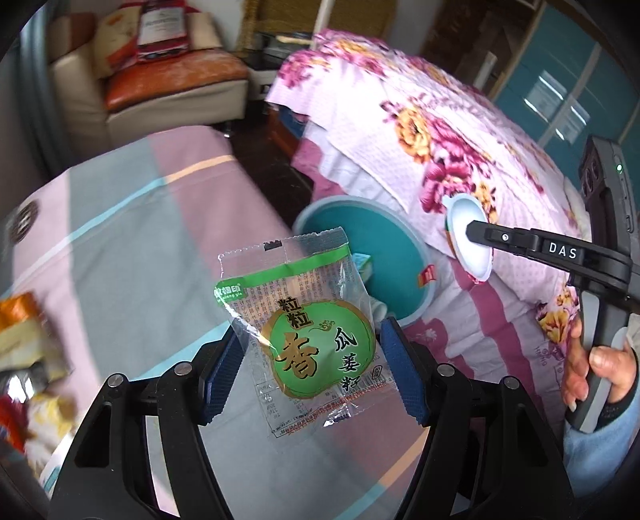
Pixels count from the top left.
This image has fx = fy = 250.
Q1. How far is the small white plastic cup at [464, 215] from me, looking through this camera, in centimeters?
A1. Estimated at 17.3cm.

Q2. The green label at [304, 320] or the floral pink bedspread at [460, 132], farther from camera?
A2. The floral pink bedspread is the farther one.

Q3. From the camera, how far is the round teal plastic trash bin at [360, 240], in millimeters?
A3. That's 489mm.

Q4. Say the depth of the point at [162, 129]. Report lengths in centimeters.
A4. It's 80.5cm away.

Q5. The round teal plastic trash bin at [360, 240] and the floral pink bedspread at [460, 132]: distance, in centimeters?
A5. It comes to 33.0cm.

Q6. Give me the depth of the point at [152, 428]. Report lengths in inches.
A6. The point at [152, 428] sits about 5.4in away.

